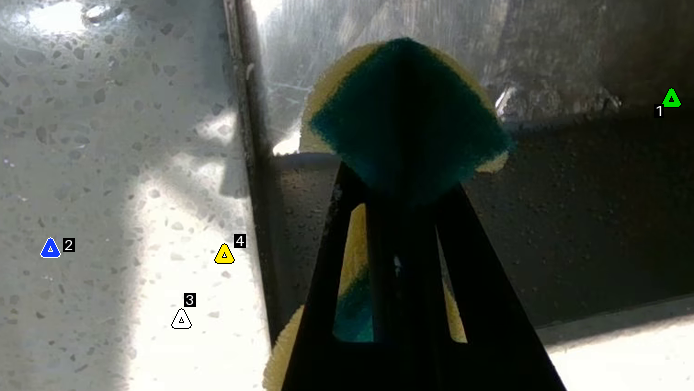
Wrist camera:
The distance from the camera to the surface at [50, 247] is 20.5cm.
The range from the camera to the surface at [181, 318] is 23.2cm.
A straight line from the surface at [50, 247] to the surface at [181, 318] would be 5.5cm long.
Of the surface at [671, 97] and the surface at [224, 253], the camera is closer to the surface at [224, 253].
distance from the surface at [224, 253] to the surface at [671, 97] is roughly 42.9cm
